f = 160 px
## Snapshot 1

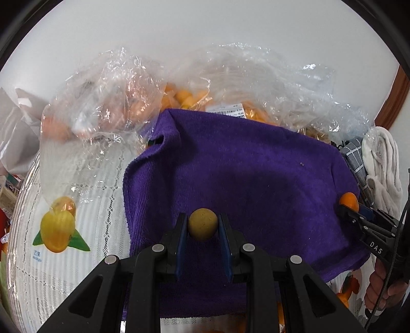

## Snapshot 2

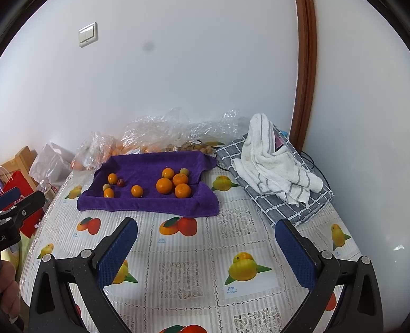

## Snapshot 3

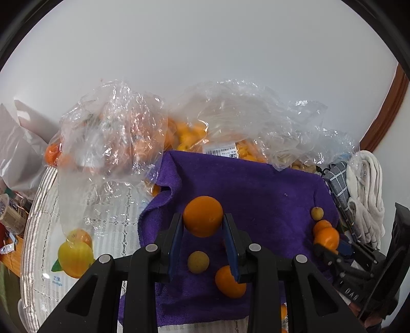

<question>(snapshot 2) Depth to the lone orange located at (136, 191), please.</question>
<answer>~39.1 centimeters</answer>
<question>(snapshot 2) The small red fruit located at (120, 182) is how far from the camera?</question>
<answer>~42.7 centimeters</answer>
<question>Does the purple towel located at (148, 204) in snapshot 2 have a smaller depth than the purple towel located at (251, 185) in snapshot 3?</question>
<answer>nope</answer>
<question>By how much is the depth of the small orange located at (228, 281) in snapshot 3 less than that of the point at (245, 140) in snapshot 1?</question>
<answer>7.7 centimeters</answer>
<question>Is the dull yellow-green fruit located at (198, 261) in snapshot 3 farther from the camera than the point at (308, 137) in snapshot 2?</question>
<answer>nope</answer>
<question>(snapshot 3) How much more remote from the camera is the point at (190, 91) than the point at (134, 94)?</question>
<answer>~5.8 centimeters</answer>
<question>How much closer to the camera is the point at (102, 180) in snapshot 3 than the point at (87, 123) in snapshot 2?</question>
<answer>36.3 centimeters</answer>
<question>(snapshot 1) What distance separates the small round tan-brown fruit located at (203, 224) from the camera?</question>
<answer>~10.8 centimeters</answer>
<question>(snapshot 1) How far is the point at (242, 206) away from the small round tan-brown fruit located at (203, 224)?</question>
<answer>~6.4 centimeters</answer>
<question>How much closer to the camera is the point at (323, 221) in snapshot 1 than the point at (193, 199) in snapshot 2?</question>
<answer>19.0 centimeters</answer>
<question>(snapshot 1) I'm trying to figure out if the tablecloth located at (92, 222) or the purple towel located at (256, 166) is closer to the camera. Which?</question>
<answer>the tablecloth</answer>
